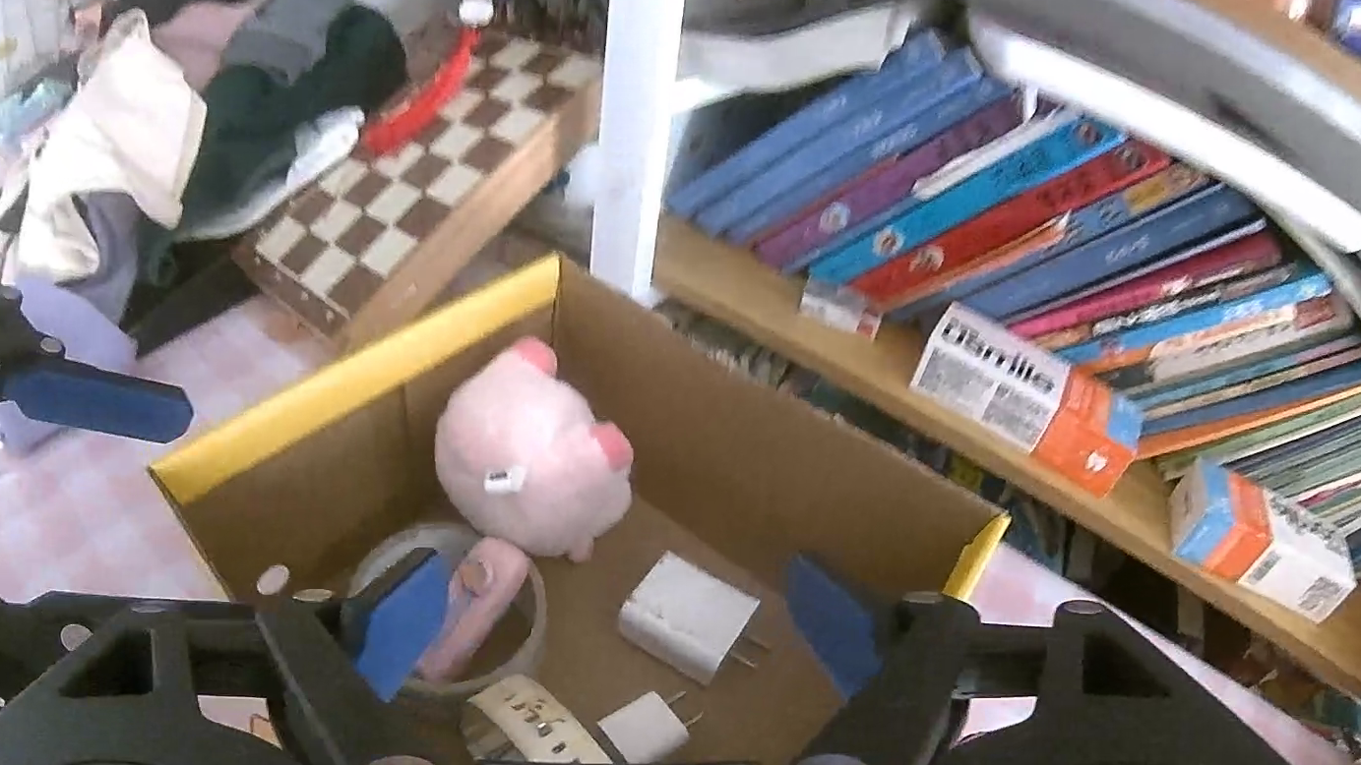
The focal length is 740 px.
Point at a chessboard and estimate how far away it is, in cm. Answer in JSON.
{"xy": [443, 165], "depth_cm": 46.4}
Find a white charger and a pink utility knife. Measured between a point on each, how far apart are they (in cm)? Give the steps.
White charger: at (689, 617), depth: about 30.8 cm
Pink utility knife: at (482, 608), depth: about 28.8 cm
Gap across the image: about 8.7 cm
Depth gap = 30.8 - 28.8 = 2.0 cm
Total distance = sqrt(gap across the image^2 + depth gap^2) = sqrt(8.7^2 + 2.0^2) = 8.9 cm
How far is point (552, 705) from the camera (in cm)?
21.7
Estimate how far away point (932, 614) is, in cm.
9.1
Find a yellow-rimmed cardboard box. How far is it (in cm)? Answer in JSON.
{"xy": [364, 362], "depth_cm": 28.6}
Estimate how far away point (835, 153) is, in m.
0.44
